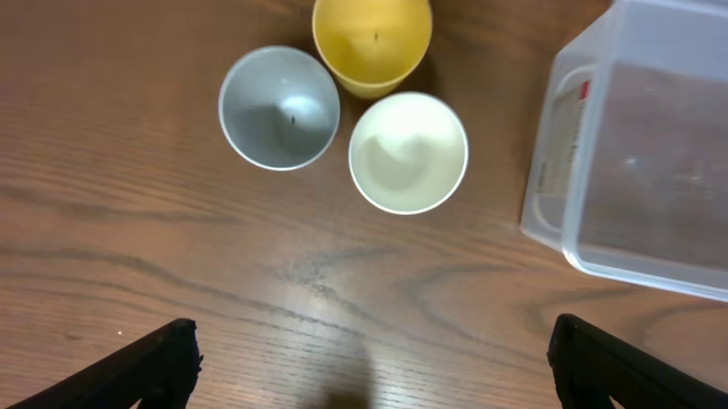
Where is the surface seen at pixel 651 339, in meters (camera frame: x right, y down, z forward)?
(0.257, 0.121, 0.329)

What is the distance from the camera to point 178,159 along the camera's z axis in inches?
12.40

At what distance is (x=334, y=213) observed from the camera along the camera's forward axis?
1.048ft

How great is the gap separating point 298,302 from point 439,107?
202mm

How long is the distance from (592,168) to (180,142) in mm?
356

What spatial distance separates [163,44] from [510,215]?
1.084ft

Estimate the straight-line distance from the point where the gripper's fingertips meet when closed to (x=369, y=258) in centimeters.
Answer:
22.7

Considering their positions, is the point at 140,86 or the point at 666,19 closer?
the point at 666,19

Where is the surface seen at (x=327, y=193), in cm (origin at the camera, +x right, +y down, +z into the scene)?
(-3.4, -1.0, 31.8)

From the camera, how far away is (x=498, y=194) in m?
0.320

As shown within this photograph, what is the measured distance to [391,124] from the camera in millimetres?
289

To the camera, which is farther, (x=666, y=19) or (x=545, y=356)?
(x=545, y=356)

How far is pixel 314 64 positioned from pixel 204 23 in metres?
0.141

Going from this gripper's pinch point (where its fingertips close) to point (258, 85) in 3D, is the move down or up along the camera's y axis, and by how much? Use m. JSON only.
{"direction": "up", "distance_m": 0.119}

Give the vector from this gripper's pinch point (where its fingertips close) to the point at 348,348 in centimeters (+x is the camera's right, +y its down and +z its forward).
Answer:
(-1.5, 9.3, 23.1)

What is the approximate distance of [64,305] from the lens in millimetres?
322

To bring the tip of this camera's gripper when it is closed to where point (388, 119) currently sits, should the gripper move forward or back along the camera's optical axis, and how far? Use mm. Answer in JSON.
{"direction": "forward", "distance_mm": 183}

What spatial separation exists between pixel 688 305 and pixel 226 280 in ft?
1.350

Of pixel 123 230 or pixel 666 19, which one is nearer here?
pixel 666 19

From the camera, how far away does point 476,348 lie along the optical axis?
12.89 inches

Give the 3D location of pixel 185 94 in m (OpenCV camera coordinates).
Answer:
(-0.153, -0.094, 0.312)

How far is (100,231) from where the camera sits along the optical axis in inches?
12.52

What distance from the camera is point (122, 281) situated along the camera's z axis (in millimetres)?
321

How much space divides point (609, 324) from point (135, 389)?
372 mm

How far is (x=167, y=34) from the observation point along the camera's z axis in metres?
0.309
